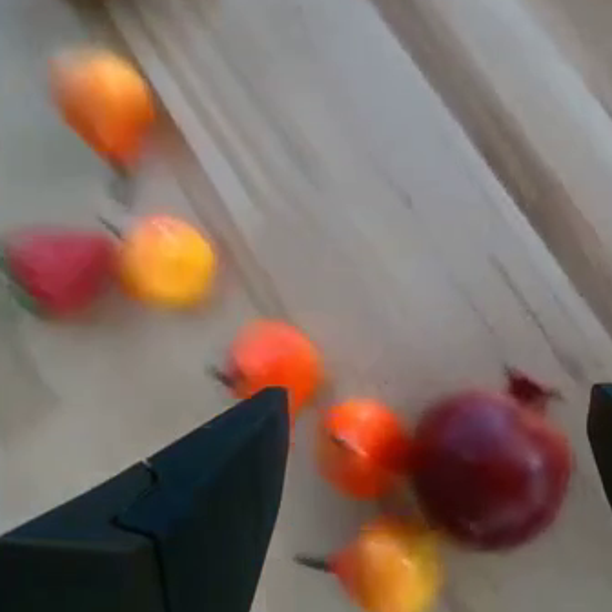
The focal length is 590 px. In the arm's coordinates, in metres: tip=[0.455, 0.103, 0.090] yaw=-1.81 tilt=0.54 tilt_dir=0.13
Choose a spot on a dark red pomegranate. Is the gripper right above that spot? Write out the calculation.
Dark red pomegranate: pixel (489, 448)
Where the gripper would land: (476, 399)
Error right in the image ~ 0.004 m
Error up in the image ~ -0.013 m
Image right, in the arm's axes = (cos(yaw), sin(yaw)) = (cos(-1.81), sin(-1.81)) = (-0.237, -0.972)
Image up, in the arm's axes = (-sin(yaw), cos(yaw)) = (0.972, -0.237)
Move = error right * image right + error up * image up = 0.004 * (-0.237, -0.972) + (-0.013) * (0.972, -0.237) = (-0.014, -0.001) m
Goal = tip + move = (0.455, 0.103) + (-0.014, -0.001) = (0.441, 0.102) m
Distance to move = sqrt((-0.014)**2 + (-0.001)**2) = 0.014 m
Lined up (within 0.02 m)? 0.014 < 0.02, so yes
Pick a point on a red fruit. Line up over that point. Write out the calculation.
Red fruit: pixel (57, 261)
Where the gripper would land: (476, 399)
Error right in the image ~ -0.143 m
Error up in the image ~ 0.045 m
Image right, in the arm's axes = (cos(yaw), sin(yaw)) = (cos(-1.81), sin(-1.81)) = (-0.237, -0.972)
Image up, in the arm's axes = (-sin(yaw), cos(yaw)) = (0.972, -0.237)
Move = error right * image right + error up * image up = -0.143 * (-0.237, -0.972) + 0.045 * (0.972, -0.237) = (0.078, 0.128) m
Goal = tip + move = (0.455, 0.103) + (0.078, 0.128) = (0.533, 0.231) m
Distance to move = sqrt(0.078**2 + 0.128**2) = 0.150 m
Lined up before moving (within 0.02 m)? 0.150 >= 0.02, so no
